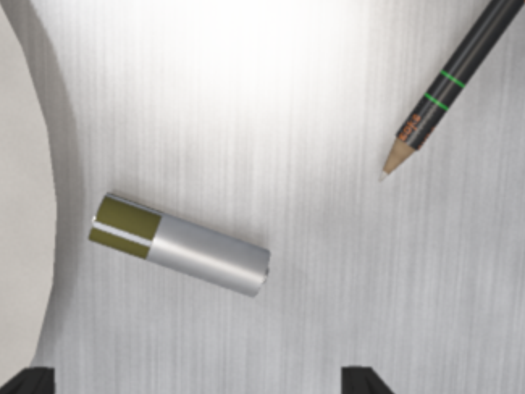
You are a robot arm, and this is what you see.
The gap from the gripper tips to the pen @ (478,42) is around 5 inches.
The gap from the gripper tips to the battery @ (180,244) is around 3 inches.
